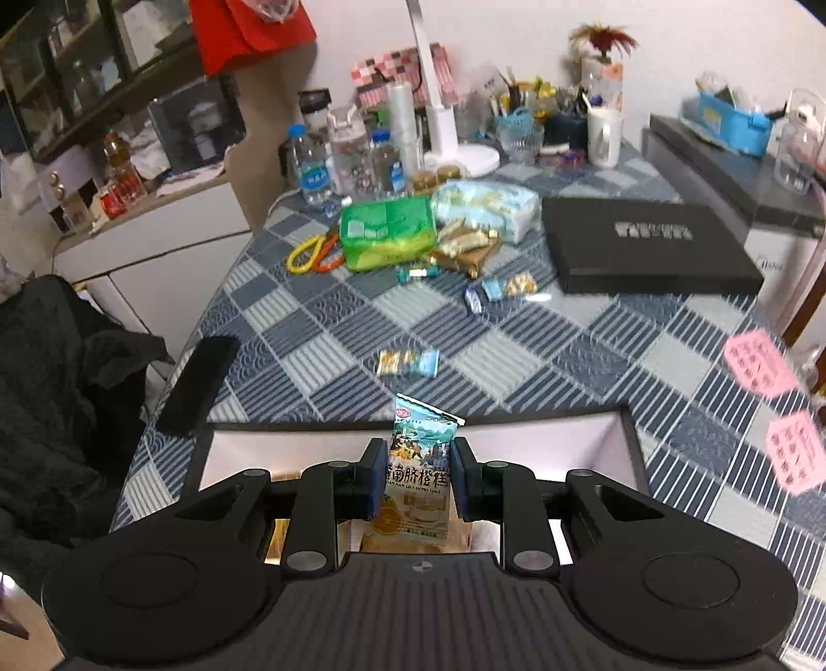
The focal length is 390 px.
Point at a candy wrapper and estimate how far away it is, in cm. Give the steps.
Location: (394, 362)
Opposite edges: (377, 361), (438, 363)
Span in pixels = √((438 - 377)² + (363 - 361)²) = 61 px
Actual span ≈ 6.7 cm
Distance = focal length · actual span / span in pixels = 390 · 6.7 / 61 = 42.8 cm
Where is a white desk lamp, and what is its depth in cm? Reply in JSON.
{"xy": [480, 159], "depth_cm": 72.5}
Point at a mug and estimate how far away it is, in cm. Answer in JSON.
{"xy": [603, 122], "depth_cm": 60.5}
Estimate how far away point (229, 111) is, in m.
0.698
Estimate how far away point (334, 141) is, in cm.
59.0
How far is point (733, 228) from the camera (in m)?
0.559
